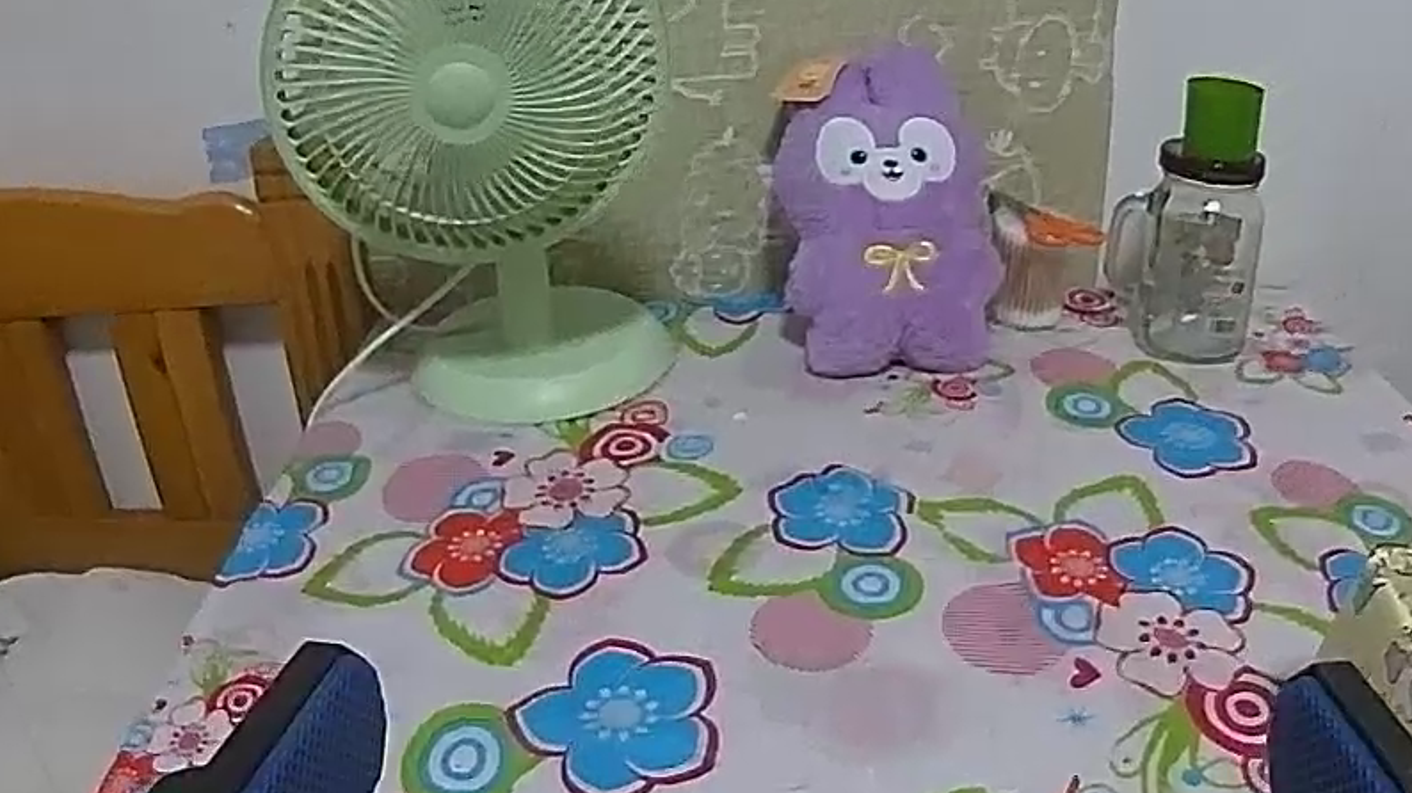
Taking the top-left corner as the origin, which would have the minimum y pixel coordinate, the purple plush toy or the green desk fan?
[A] the purple plush toy [B] the green desk fan
Answer: [B] the green desk fan
If a finger tracing straight across the picture must touch the purple plush toy before the green desk fan, does it start from the left or right?
[A] right [B] left
Answer: [A] right
Is a rightward move in the image the correct choice for getting from the green desk fan to the purple plush toy?
[A] no [B] yes
Answer: [B] yes
